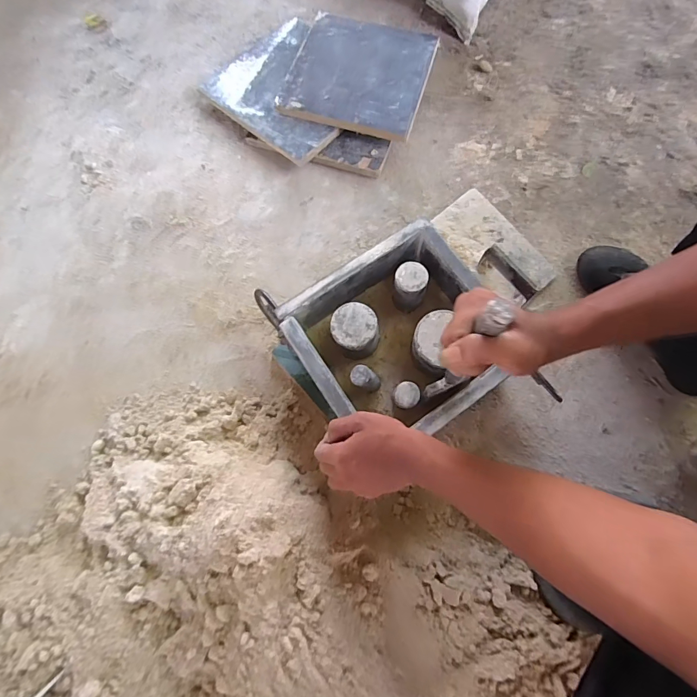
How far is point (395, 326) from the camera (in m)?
0.520
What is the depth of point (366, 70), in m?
0.742
